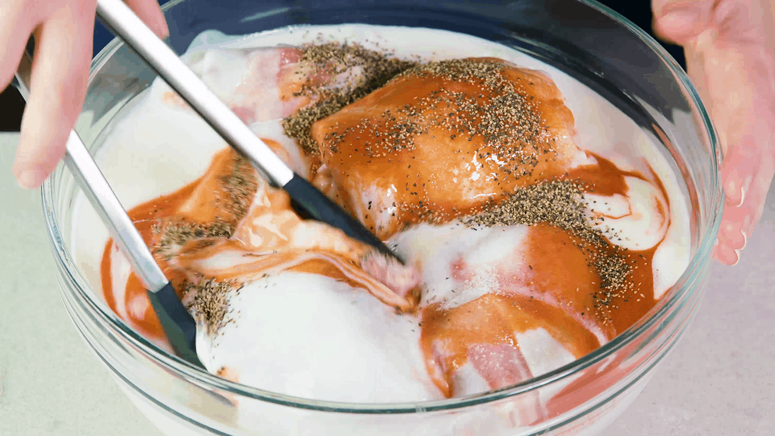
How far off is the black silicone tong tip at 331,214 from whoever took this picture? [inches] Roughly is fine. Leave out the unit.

14

